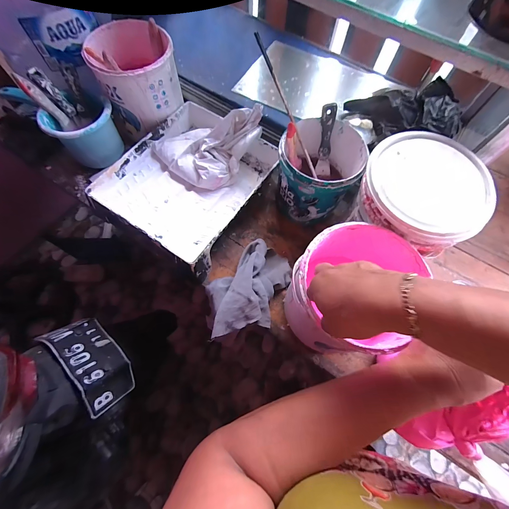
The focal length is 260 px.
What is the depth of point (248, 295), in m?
0.47
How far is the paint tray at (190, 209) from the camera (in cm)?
58.9
